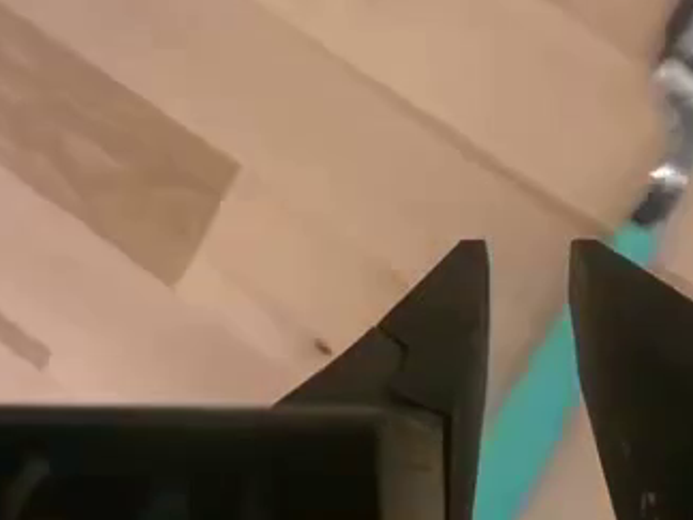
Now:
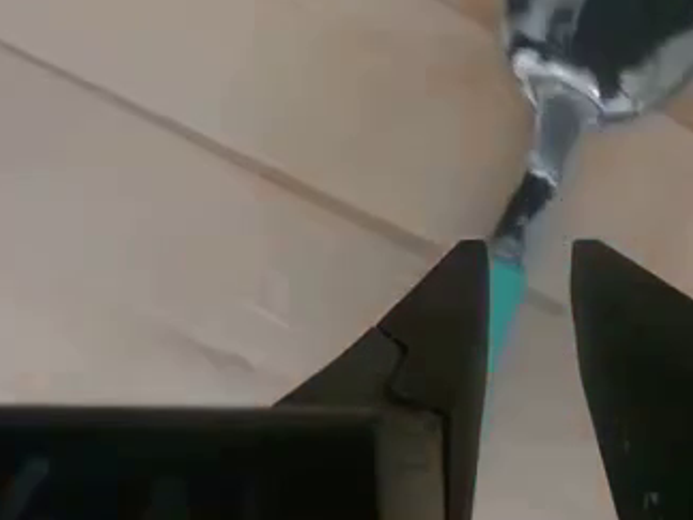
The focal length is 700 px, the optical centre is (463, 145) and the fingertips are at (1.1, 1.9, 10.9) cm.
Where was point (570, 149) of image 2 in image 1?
out of view
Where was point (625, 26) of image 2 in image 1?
out of view
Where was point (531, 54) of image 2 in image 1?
[674, 81]
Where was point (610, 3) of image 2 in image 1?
out of view
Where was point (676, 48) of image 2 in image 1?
out of view
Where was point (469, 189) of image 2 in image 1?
[620, 179]
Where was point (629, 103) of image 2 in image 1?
out of view
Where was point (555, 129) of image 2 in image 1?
[686, 141]
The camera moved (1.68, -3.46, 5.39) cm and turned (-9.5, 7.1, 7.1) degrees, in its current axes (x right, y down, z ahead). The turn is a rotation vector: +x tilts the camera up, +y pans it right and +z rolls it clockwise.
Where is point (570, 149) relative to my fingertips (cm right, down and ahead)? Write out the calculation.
Match in image 1: out of view, so can't triangulate
Depth ≈ 13.0 cm
Right of the camera = (x − centre x) × depth ÷ focal length = (570 − 463) × 13.0 ÷ 700 = 2.0 cm
Down from the camera = (y − centre y) × depth ÷ focal length = (149 − 145) × 13.0 ÷ 700 = 0.1 cm
From the fingertips = (right, down, depth) − fingertips = (2.0, 0.1, 13.0) − (1.1, 1.9, 10.9) = (0.9, -1.8, 2.1) cm
Would closing now pinch that exact spot? no
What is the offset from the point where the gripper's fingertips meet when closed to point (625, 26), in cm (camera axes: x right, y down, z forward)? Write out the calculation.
Match in image 1: out of view, so can't triangulate
Depth ≈ 11.4 cm
Right of the camera = (x − centre x) × depth ÷ focal length = (625 − 463) × 11.4 ÷ 700 = 2.6 cm
Down from the camera = (y − centre y) × depth ÷ focal length = (26 − 145) × 11.4 ÷ 700 = -1.9 cm
From the fingertips = (right, down, depth) − fingertips = (2.6, -1.9, 11.4) − (1.1, 1.9, 10.9) = (1.5, -3.8, 0.5) cm
Would closing now pinch that exact spot? no
